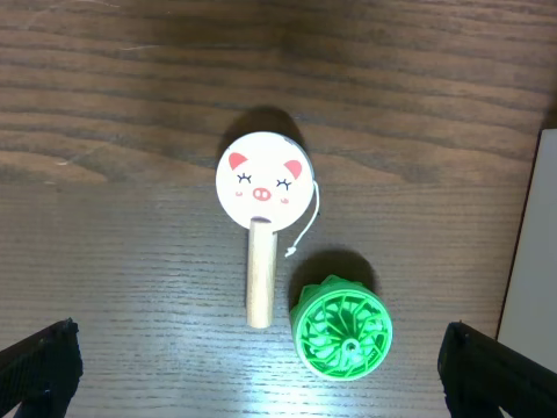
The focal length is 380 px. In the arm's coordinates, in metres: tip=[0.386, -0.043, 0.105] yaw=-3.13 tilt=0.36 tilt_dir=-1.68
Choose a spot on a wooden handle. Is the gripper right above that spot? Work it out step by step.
Wooden handle: at (263, 237)
Going straight down, the gripper lands at: (242, 249)
Offset right in the picture: about 0.010 m
Offset up in the picture: about 0.010 m
Picture right, in the arm's axes = (cos(yaw), sin(yaw)) = (cos(-3.13), sin(-3.13)) = (-1.000, -0.012)
Picture up, in the arm's axes = (-sin(yaw), cos(yaw)) = (0.012, -1.000)
Move = offset right * picture right + offset up * picture up = 0.010 * (-1.000, -0.012) + 0.010 * (0.012, -1.000) = (-0.010, -0.010) m
Target = tip + move = (0.386, -0.043) + (-0.010, -0.010) = (0.376, -0.053) m
Length of the move = sqrt((-0.010)^2 + (-0.010)^2) = 0.014 m
Lined up (within 0.02 m)? 0.014 < 0.02, so yes
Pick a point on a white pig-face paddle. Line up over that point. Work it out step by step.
White pig-face paddle: at (266, 185)
Going straight down, the gripper lands at: (242, 249)
Offset right in the picture: about 0.010 m
Offset up in the picture: about 0.036 m
Picture right, in the arm's axes = (cos(yaw), sin(yaw)) = (cos(-3.13), sin(-3.13)) = (-1.000, -0.012)
Picture up, in the arm's axes = (-sin(yaw), cos(yaw)) = (0.012, -1.000)
Move = offset right * picture right + offset up * picture up = 0.010 * (-1.000, -0.012) + 0.036 * (0.012, -1.000) = (-0.010, -0.036) m
Target = tip + move = (0.386, -0.043) + (-0.010, -0.036) = (0.376, -0.079) m
Length of the move = sqrt((-0.010)^2 + (-0.036)^2) = 0.037 m
Already lined up (within 0.02 m)? 0.037 >= 0.02, so no
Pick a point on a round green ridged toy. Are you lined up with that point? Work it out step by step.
Round green ridged toy: at (340, 319)
Going straight down, the gripper lands at: (242, 249)
Offset right in the picture: about 0.049 m
Offset up in the picture: about -0.031 m
Picture right, in the arm's axes = (cos(yaw), sin(yaw)) = (cos(-3.13), sin(-3.13)) = (-1.000, -0.012)
Picture up, in the arm's axes = (-sin(yaw), cos(yaw)) = (0.012, -1.000)
Move = offset right * picture right + offset up * picture up = 0.049 * (-1.000, -0.012) + (-0.031) * (0.012, -1.000) = (-0.049, 0.030) m
Target = tip + move = (0.386, -0.043) + (-0.049, 0.030) = (0.337, -0.013) m
Length of the move = sqrt((-0.049)^2 + 0.030^2) = 0.057 m
Lined up (within 0.02 m)? 0.057 >= 0.02, so no
